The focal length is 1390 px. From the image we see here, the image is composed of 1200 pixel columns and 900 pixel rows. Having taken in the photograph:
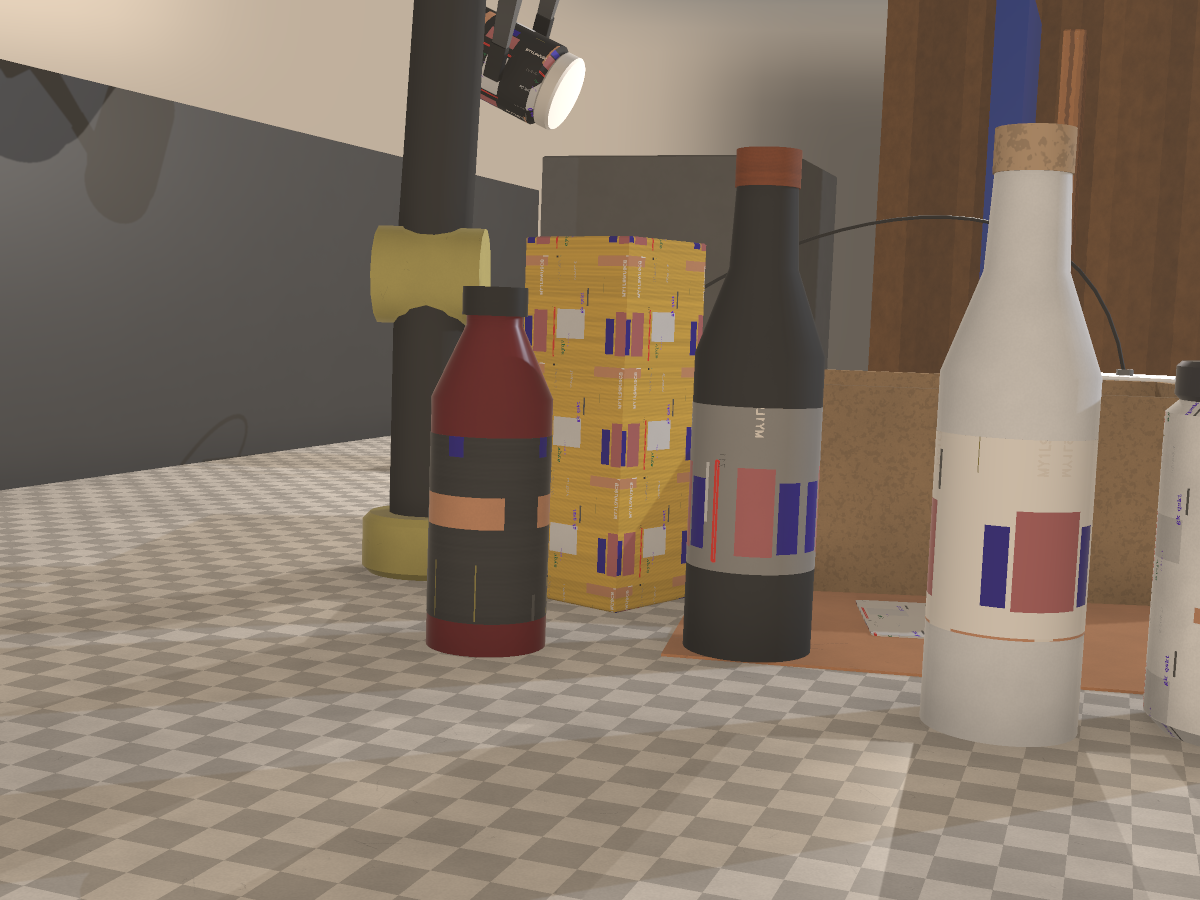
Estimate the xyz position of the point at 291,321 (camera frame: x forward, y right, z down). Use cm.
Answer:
(146.6, -32.4, -13.5)

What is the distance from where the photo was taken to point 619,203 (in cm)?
314.7

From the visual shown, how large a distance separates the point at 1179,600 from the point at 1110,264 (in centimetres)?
493.8

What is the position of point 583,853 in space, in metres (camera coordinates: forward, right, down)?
(0.403, -0.005, 0.117)

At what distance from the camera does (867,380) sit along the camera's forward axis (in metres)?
1.040

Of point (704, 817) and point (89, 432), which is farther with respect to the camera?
point (89, 432)

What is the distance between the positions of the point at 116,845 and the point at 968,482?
1.045 ft

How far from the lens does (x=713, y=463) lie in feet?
2.064

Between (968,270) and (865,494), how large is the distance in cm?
523.2

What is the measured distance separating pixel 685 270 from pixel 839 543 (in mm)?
183

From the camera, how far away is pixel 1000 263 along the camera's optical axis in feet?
1.719

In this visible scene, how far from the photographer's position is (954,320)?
5.863 meters

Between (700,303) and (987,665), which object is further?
(700,303)

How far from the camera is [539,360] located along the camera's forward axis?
2.470 feet

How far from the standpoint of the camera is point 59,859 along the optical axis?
385 millimetres

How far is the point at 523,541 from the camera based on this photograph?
0.626m

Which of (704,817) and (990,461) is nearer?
(704,817)
